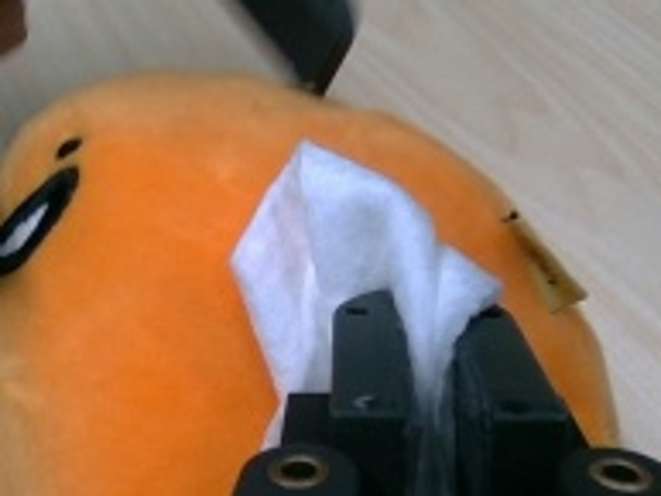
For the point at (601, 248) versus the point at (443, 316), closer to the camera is the point at (443, 316).
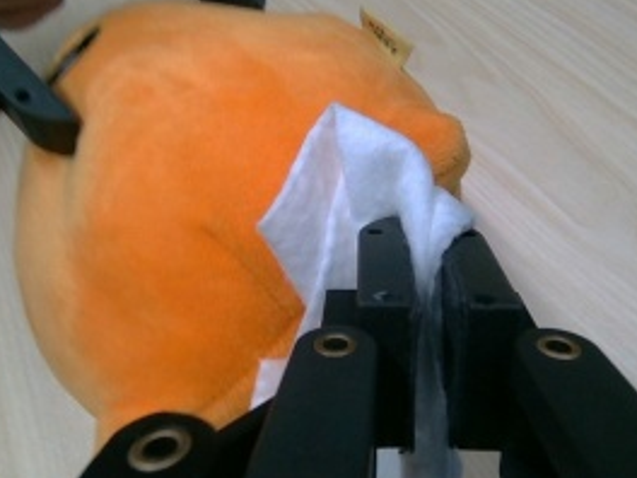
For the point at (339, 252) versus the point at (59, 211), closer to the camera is the point at (339, 252).
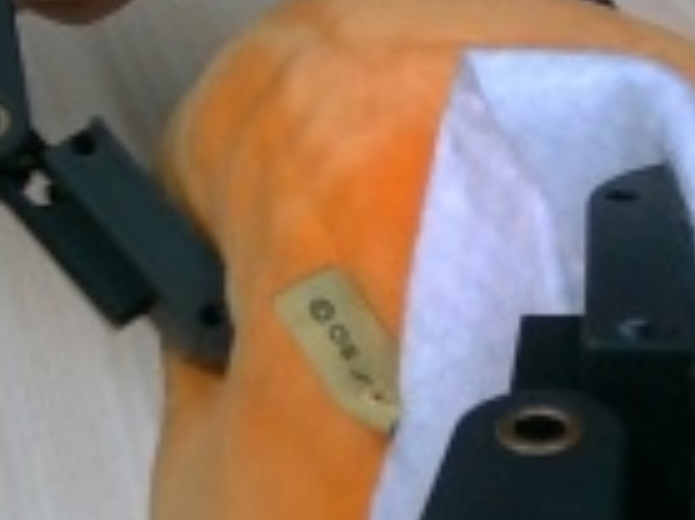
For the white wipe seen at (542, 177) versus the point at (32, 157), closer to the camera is the white wipe seen at (542, 177).
